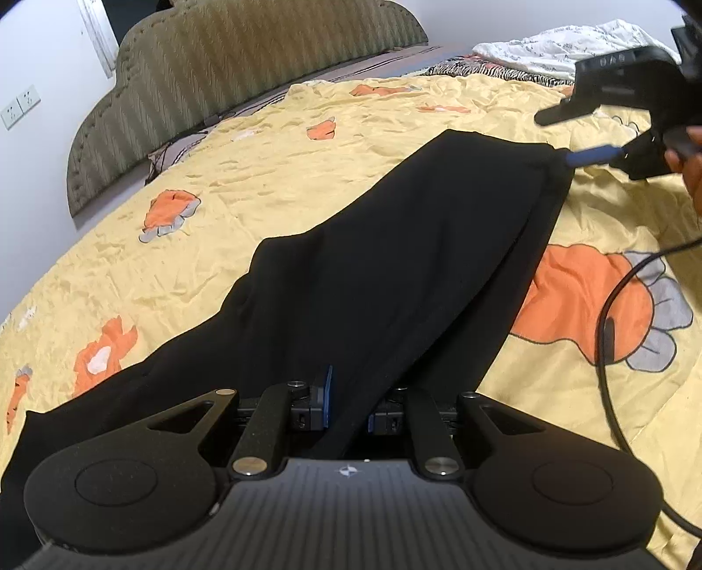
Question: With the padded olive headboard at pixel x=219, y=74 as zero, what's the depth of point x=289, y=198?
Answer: -69.0 centimetres

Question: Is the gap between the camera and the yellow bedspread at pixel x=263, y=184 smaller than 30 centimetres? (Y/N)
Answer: N

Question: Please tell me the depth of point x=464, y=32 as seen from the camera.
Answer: 133.4 centimetres

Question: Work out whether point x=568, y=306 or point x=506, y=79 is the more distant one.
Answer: point x=506, y=79

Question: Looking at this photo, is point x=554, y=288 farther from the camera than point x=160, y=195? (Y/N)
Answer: N

